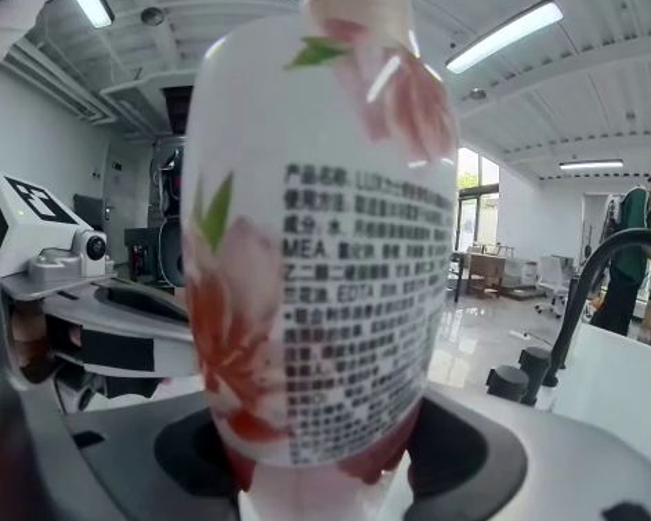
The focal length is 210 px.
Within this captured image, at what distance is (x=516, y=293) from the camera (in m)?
3.47

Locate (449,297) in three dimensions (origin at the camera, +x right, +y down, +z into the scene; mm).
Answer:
(2231, 643, 3353)

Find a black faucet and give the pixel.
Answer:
(571, 319)

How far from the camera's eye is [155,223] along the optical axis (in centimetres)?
214.0

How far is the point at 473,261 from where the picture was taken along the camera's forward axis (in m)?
3.65

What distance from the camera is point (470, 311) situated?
8.663 feet

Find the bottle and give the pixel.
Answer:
[318, 243]

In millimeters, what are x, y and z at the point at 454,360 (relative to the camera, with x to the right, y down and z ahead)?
(1073, 817, 1447)

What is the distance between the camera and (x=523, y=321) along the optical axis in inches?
85.66

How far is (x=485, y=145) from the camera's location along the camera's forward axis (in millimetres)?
3304

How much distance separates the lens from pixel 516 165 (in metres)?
3.59

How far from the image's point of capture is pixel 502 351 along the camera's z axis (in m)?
1.49
